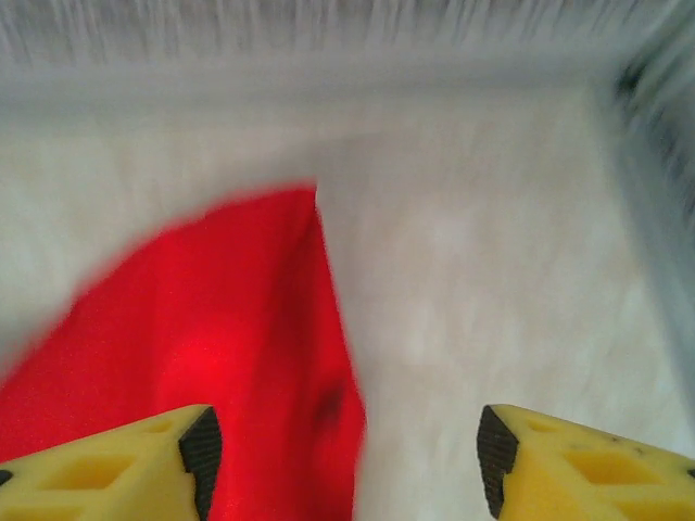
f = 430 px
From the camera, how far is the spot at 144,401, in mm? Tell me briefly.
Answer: The distance between the lens and the spot at 144,401 is 259 millimeters.
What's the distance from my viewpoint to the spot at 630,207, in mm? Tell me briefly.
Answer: Measured from the camera, the spot at 630,207 is 344 millimeters away.
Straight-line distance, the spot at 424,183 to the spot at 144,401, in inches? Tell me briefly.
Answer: The 3D distance between the spot at 424,183 and the spot at 144,401 comes to 9.9 inches.
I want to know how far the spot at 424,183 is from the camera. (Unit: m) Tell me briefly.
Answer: The z-distance from the camera to the spot at 424,183 is 0.342 meters.
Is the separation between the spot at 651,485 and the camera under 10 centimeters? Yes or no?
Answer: yes
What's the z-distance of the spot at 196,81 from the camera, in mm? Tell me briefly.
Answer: Measured from the camera, the spot at 196,81 is 376 millimeters away.
